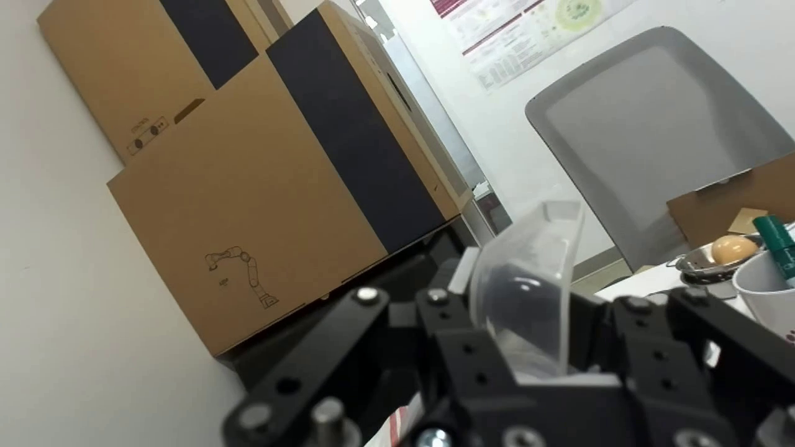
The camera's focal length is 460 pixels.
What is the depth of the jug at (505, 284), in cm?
13.8
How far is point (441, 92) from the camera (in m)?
3.585
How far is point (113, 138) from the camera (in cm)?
128.2
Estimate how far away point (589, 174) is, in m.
1.088
